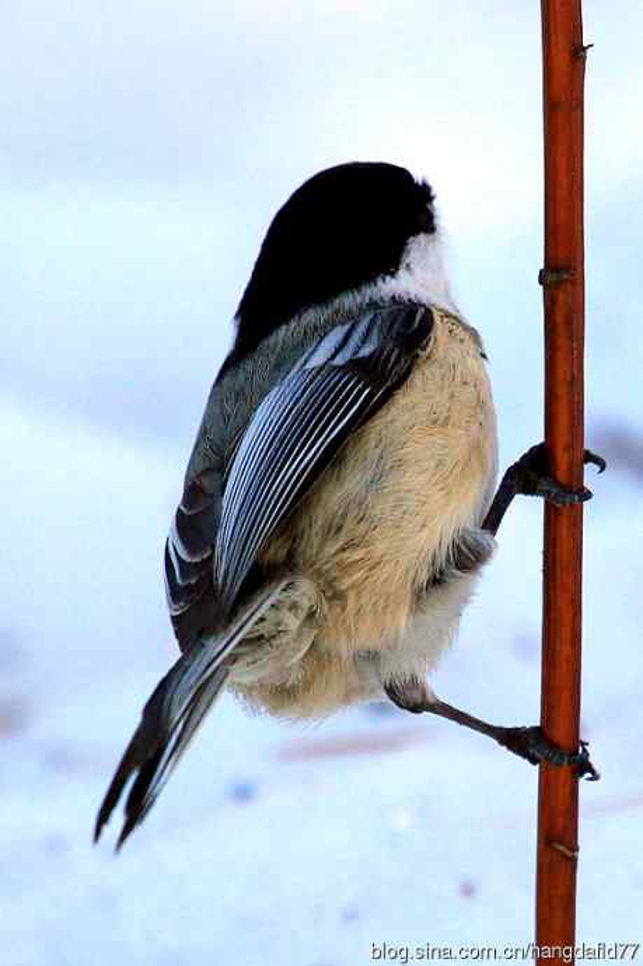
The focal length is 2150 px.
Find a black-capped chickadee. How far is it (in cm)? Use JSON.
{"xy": [336, 482], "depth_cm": 34.9}
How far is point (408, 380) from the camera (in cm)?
35.6
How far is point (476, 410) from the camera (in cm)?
35.9
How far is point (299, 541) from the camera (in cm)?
34.9
